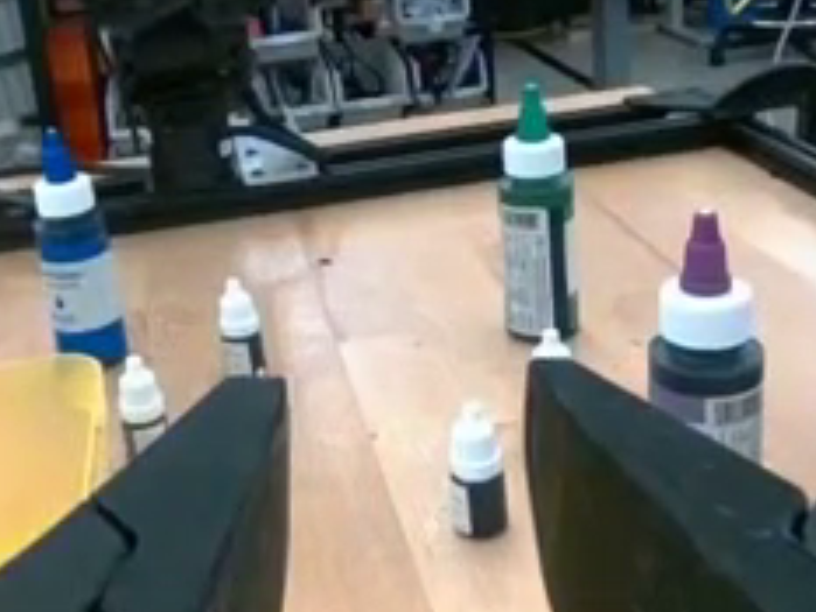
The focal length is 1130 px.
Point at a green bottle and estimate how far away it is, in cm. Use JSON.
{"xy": [541, 187], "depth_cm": 51.0}
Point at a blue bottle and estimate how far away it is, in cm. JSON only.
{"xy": [71, 232], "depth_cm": 54.5}
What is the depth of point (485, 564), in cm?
37.7
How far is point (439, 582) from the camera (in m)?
0.37
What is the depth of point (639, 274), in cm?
59.2
